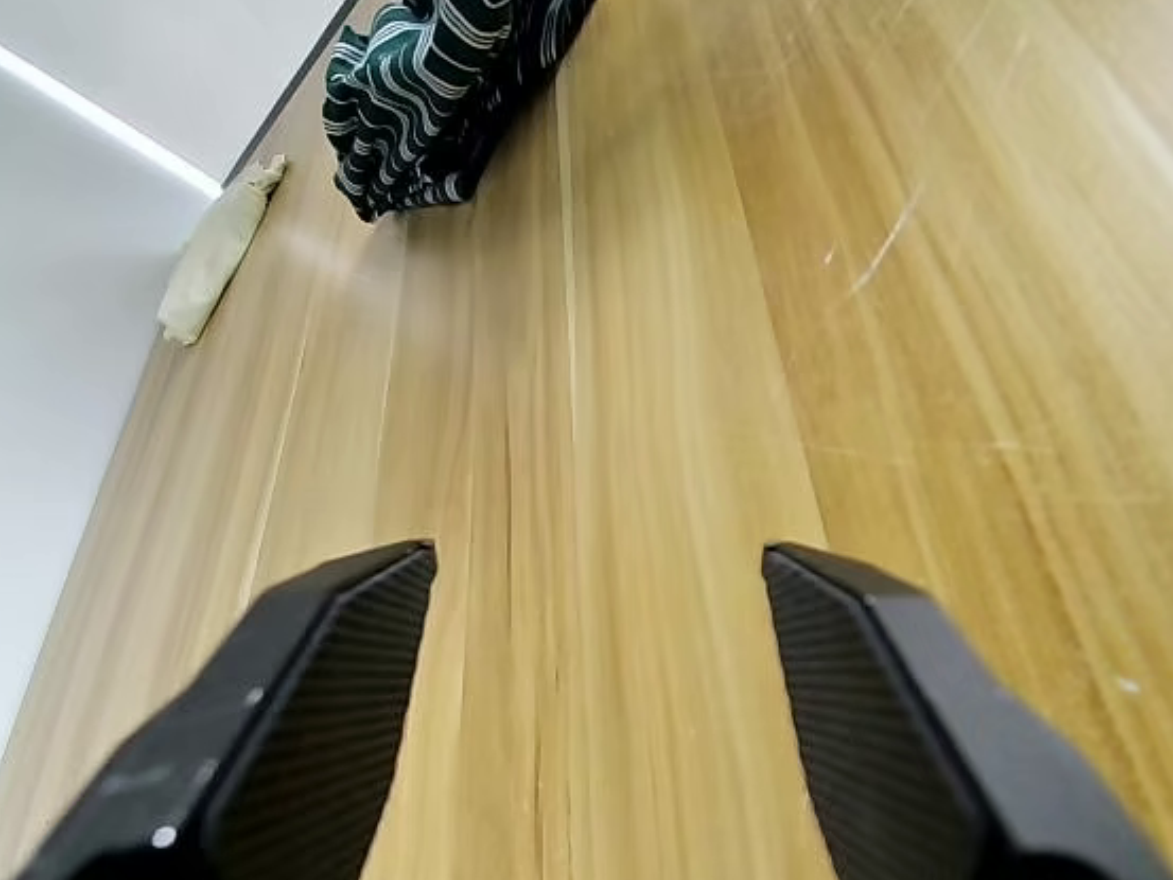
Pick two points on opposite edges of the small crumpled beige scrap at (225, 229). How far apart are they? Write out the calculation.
Actual size ≈ 21.0 cm
Opposite edges: (165, 337), (262, 165)
Apparent size = √((262 - 165)² + (337 - 165)²) = 197 px
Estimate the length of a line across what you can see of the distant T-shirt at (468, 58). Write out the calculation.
Actual size ≈ 8.8 cm
Opposite edges: (388, 4), (530, 101)
Apparent size = √((530 - 388)² + (101 - 4)²) = 172 px
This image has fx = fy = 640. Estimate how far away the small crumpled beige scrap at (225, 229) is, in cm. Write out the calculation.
Distance from the camera = focal length × actual size / apparent size = 640 × 21.0 / 197 = 68.2 cm
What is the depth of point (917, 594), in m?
0.07
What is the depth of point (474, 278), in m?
0.32
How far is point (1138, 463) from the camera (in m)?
0.12
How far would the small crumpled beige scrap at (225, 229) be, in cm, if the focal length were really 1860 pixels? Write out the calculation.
Distance from the camera = focal length × actual size / apparent size = 1860 × 21.0 / 197 = 198.3 cm
